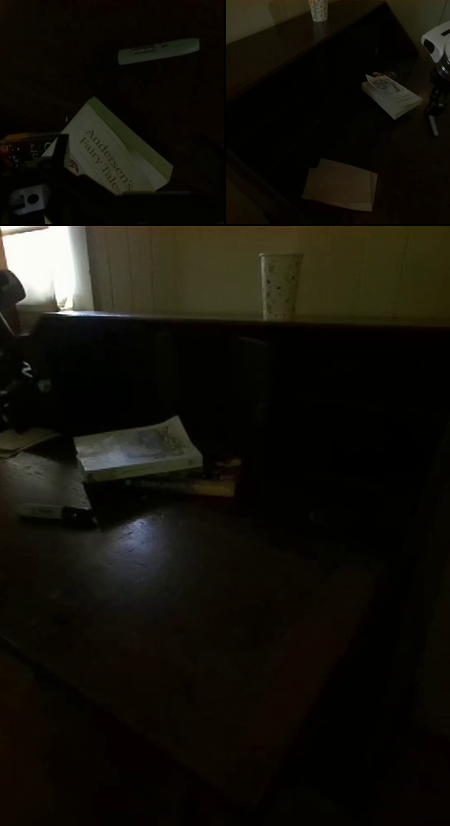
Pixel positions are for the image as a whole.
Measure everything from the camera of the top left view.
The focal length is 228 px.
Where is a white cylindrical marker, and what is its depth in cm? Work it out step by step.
Position in the image: (158, 51)
Edges: (91, 62), (199, 44)
Apparent size = sqrt((199 - 91)^2 + (62 - 44)^2) = 109 px
Physical size: about 13.2 cm
Distance from the camera = focal length * physical size / apparent size = 228 * 13.2 / 109 = 27.6 cm
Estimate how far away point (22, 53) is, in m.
0.373
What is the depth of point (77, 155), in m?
0.291
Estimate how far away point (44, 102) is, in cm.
37.8
